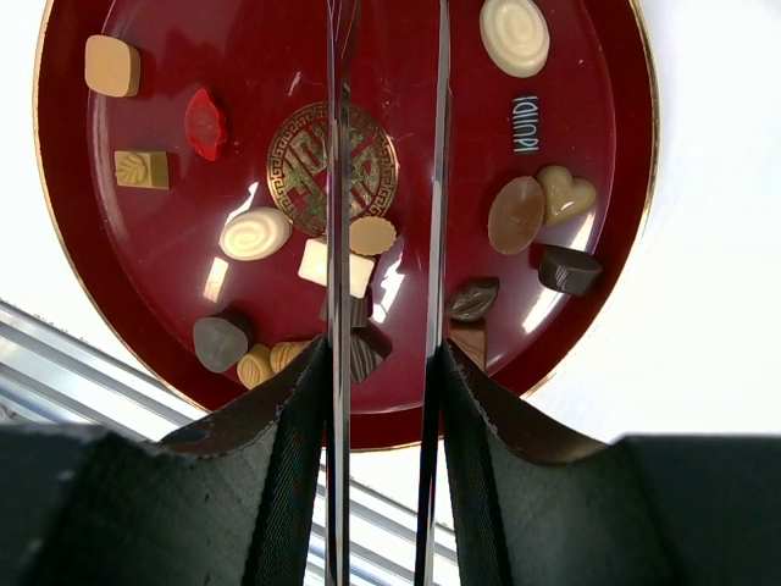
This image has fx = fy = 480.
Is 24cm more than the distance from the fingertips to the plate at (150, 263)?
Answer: Yes
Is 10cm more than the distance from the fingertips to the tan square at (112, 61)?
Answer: No
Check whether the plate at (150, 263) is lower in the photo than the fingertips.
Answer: No
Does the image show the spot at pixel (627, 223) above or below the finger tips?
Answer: Above
